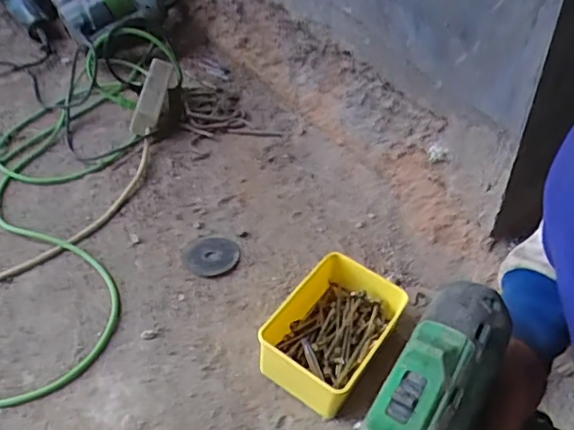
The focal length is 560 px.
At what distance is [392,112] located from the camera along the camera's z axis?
789 mm

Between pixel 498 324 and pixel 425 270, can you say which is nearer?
pixel 498 324

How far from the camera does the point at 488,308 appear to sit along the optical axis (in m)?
0.312

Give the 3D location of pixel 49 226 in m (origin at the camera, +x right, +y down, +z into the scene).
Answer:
(-0.351, 0.018, 0.830)

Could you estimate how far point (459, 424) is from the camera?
29.7 cm

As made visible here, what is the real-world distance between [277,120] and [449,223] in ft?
1.320

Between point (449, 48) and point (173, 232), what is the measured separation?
0.452m

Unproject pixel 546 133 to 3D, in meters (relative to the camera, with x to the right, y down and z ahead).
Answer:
(0.278, -0.087, 0.600)

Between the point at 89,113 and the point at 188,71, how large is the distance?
22.6cm

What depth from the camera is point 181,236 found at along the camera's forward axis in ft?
2.672

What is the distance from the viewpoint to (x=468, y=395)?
11.75 inches

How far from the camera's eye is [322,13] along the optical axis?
2.778 ft

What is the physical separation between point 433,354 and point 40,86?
3.479 ft

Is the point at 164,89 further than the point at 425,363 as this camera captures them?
Yes

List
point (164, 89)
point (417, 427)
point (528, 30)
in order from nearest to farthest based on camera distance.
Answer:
point (417, 427), point (528, 30), point (164, 89)

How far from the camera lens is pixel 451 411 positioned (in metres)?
0.292

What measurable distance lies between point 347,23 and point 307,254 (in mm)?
328

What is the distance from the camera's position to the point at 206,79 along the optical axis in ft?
3.711

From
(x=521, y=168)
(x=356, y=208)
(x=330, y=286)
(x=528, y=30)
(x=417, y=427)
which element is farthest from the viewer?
(x=356, y=208)

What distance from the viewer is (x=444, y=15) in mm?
611

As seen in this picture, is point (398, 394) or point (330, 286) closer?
point (398, 394)

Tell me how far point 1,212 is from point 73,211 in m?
0.109

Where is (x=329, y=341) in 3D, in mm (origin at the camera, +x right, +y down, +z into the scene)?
(47, 141, 625)
